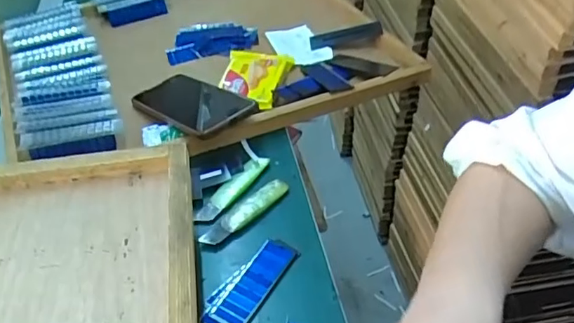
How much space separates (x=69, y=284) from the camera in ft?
1.167

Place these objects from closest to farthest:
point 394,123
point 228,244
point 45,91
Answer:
point 228,244 < point 45,91 < point 394,123

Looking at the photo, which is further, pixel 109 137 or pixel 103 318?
pixel 109 137

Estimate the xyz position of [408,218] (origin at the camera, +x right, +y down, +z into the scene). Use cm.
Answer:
(25.5, 12.1, 114.5)

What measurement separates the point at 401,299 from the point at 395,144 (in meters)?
0.368

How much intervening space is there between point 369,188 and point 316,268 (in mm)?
953

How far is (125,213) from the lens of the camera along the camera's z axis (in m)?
0.410

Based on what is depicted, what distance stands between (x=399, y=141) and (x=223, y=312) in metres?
0.840

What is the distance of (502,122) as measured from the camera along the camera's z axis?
0.421m

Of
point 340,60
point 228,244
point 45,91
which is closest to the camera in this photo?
point 228,244

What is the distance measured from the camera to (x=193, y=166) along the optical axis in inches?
21.08

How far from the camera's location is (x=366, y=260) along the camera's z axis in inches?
52.66

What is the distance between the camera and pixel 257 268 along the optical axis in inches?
17.29

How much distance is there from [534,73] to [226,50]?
37.2cm

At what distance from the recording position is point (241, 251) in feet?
1.484

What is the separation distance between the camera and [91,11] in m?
0.800

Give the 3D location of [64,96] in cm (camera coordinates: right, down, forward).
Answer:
(-26.4, -7.7, 60.4)

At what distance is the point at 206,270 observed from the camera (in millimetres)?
435

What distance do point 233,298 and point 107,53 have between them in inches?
17.53

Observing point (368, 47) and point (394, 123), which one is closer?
point (368, 47)

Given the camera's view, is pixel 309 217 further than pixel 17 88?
No

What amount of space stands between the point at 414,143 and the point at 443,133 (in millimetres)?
82

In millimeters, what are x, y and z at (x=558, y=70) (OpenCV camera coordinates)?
(304, -101, 635)
